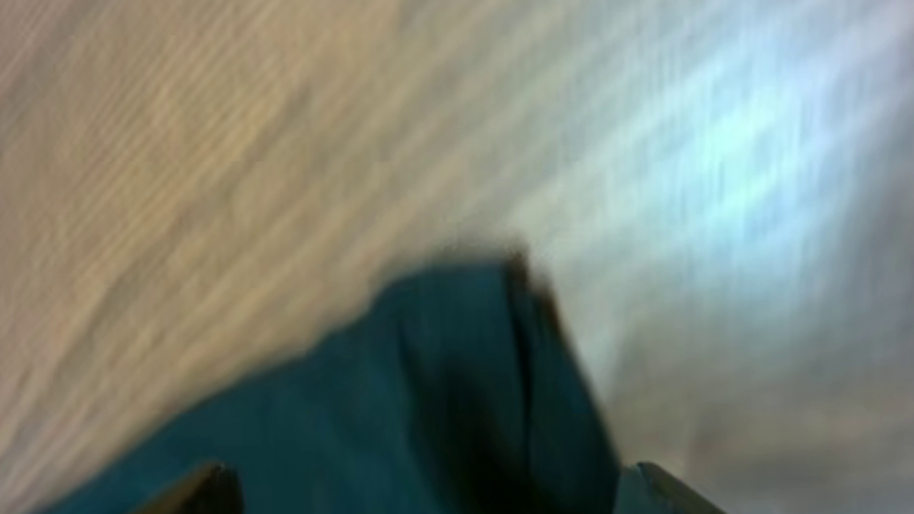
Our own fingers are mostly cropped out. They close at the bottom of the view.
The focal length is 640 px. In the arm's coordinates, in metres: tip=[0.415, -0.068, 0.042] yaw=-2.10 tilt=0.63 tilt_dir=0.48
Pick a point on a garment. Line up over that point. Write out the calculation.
Garment: pixel (416, 448)
Going straight down, the gripper lands at: (550, 403)
Error right in the image ≈ -0.034 m
Error up in the image ≈ -0.017 m
Image right, in the arm's axes = (cos(yaw), sin(yaw)) = (cos(-2.10), sin(-2.10)) = (-0.505, -0.863)
Image up, in the arm's axes = (-sin(yaw), cos(yaw)) = (0.863, -0.505)
Move = error right × image right + error up × image up = -0.034 × (-0.505, -0.863) + (-0.017) × (0.863, -0.505) = (0.002, 0.038) m
Target = tip + move = (0.415, -0.068) + (0.002, 0.038) = (0.417, -0.030) m
Length of the move = √(0.002² + 0.038²) = 0.038 m
Already lined up (within 0.02 m)? 0.038 ≥ 0.02, so no
